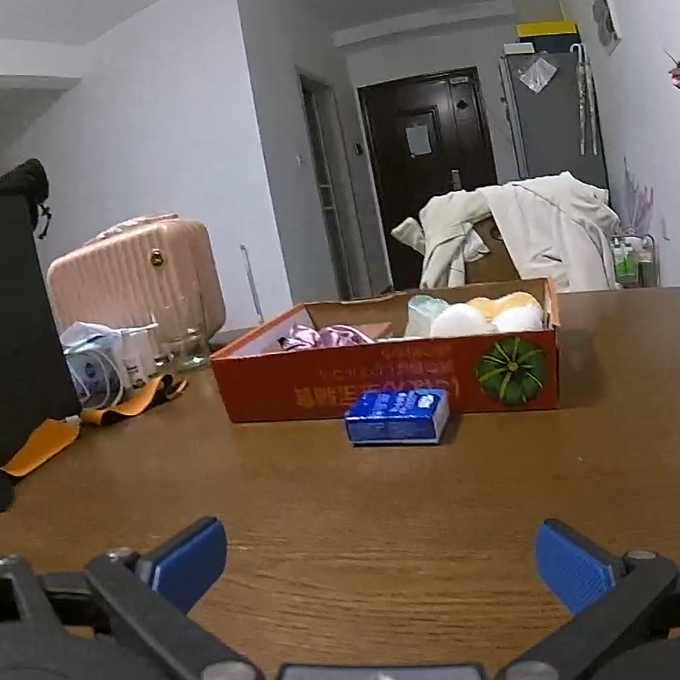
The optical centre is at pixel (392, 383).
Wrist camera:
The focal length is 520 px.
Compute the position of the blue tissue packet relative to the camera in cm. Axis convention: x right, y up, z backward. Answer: (1.1, -1.0, -39.8)
